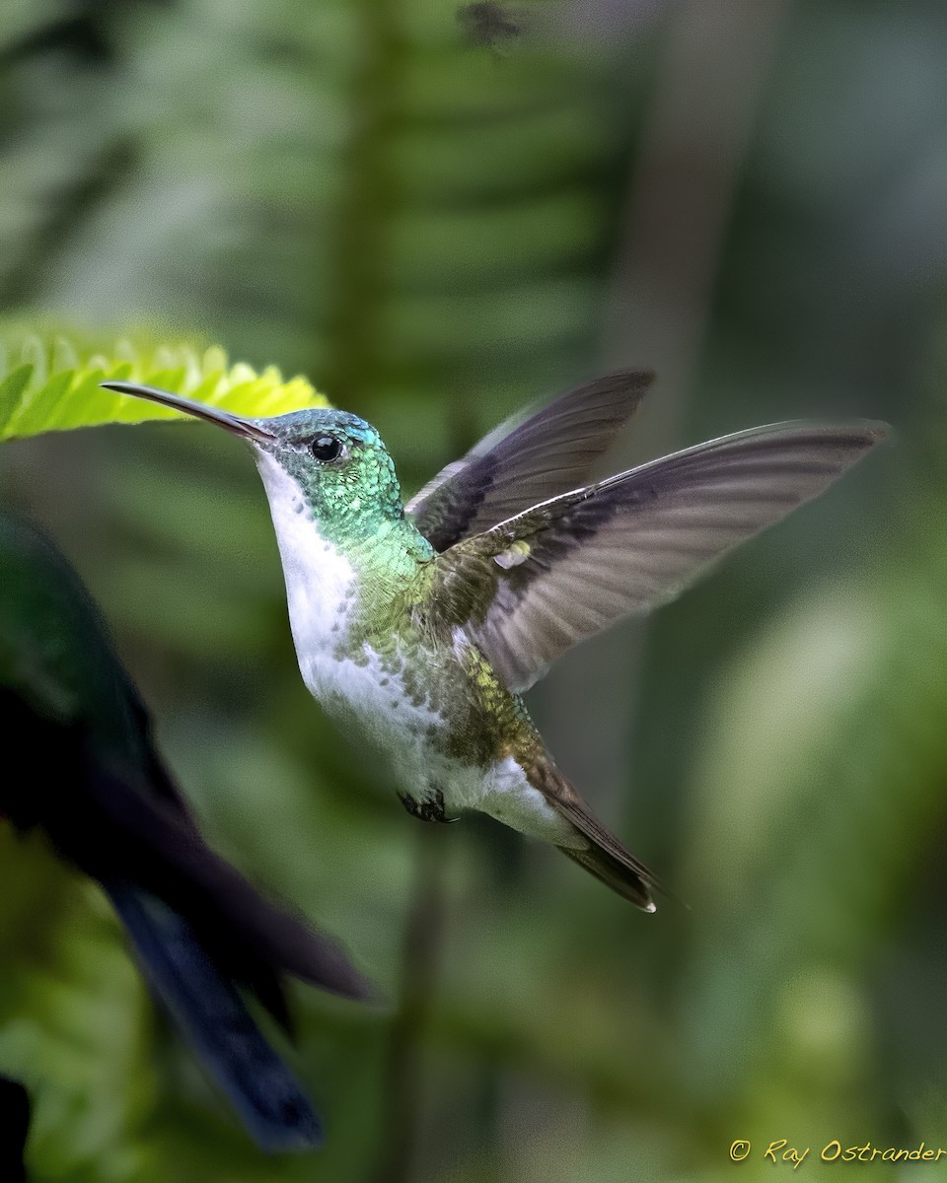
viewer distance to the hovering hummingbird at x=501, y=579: 26.6 cm
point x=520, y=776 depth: 28.5 cm
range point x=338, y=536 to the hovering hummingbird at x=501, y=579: 2.4 cm
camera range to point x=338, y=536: 25.2 cm
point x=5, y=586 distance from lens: 24.0 cm
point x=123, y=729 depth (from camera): 25.0 cm
